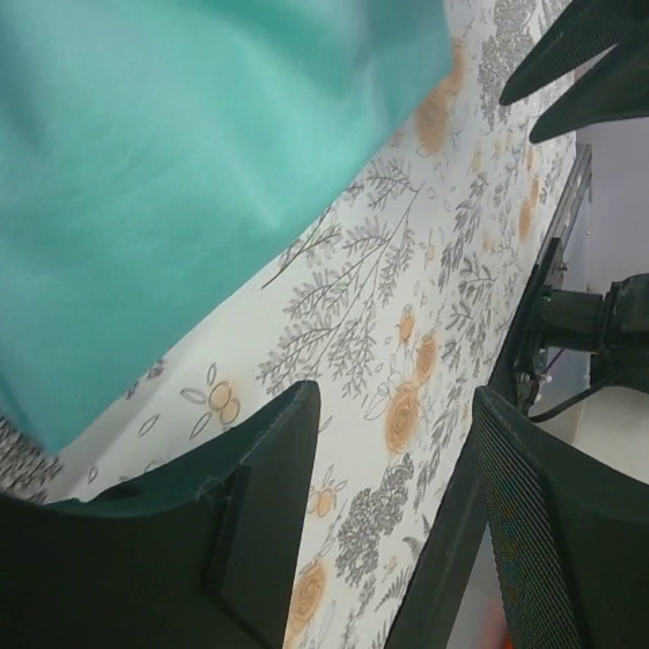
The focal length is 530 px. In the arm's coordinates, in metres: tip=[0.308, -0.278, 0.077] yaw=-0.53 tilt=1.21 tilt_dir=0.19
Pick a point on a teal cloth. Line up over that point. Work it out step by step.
Teal cloth: at (161, 141)
Where the gripper would land: (225, 364)
Error right in the image ≈ -0.035 m
Error up in the image ≈ 0.066 m
Image right, in the arm's axes = (cos(yaw), sin(yaw)) = (cos(-0.53), sin(-0.53)) = (0.863, -0.506)
Image up, in the arm's axes = (-sin(yaw), cos(yaw)) = (0.506, 0.863)
Move = error right * image right + error up * image up = -0.035 * (0.863, -0.506) + 0.066 * (0.506, 0.863) = (0.003, 0.075) m
Goal = tip + move = (0.308, -0.278) + (0.003, 0.075) = (0.311, -0.203) m
Distance to move = sqrt(0.003^2 + 0.075^2) = 0.075 m
Lined up before the move (within 0.02 m)? 0.075 >= 0.02, so no
